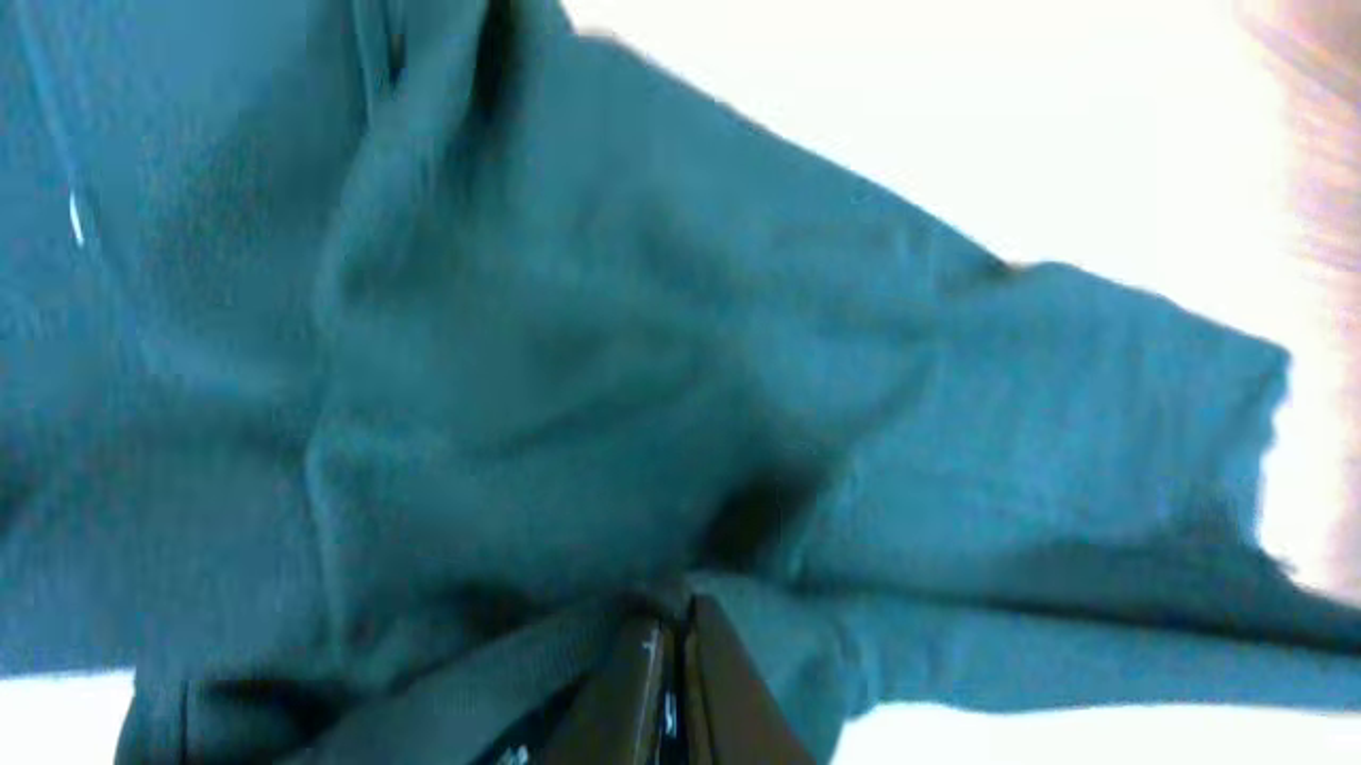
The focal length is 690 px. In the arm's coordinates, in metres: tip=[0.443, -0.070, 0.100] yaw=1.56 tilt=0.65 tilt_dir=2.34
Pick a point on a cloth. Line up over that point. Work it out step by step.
Cloth: pixel (483, 351)
Spot straight below the gripper: (483, 496)
Error right in the picture ≈ 0.000 m
Error up in the picture ≈ 0.041 m
Picture right, in the arm's axes = (cos(yaw), sin(yaw)) = (cos(1.56), sin(1.56)) = (0.011, 1.000)
Picture up, in the arm's axes = (-sin(yaw), cos(yaw)) = (-1.000, 0.011)
Move = error right × picture right + error up × picture up = 0.000 × (0.011, 1.000) + 0.041 × (-1.000, 0.011) = (-0.041, 0.000) m
Target = tip + move = (0.443, -0.070) + (-0.041, 0.000) = (0.402, -0.070) m
Distance to move = √((-0.041)² + 0.000²) = 0.041 m
Lined up before the move (within 0.02 m)? 0.041 ≥ 0.02, so no
